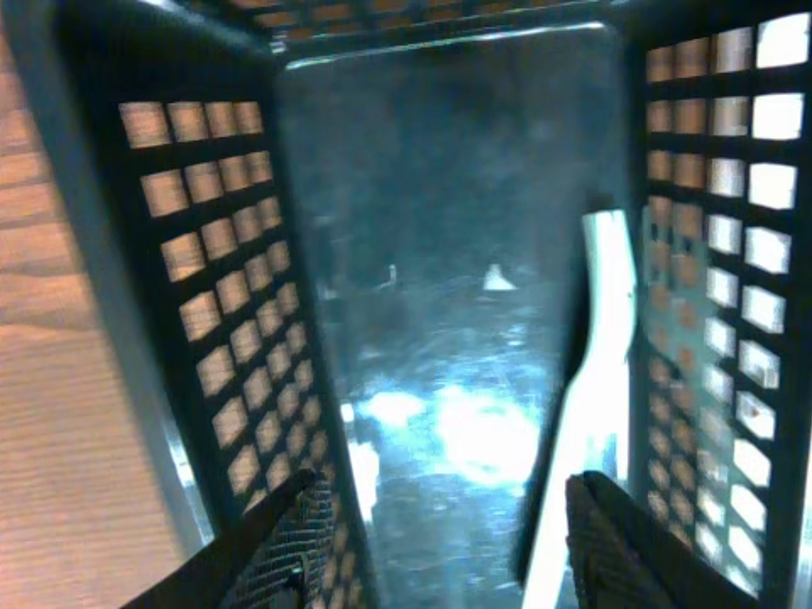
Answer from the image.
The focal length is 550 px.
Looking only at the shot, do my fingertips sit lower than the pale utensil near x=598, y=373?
Yes.
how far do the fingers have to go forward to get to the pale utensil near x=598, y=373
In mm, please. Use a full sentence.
The forward distance from the fingertips along the approach axis to the pale utensil near x=598, y=373 is 86 mm.
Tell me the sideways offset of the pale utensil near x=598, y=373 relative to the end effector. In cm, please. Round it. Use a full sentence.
To line the gripper up with the pale utensil near x=598, y=373, it needs to move 5 cm right.
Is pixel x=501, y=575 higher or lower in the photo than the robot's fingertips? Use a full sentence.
Pixel x=501, y=575 is lower in the photo.
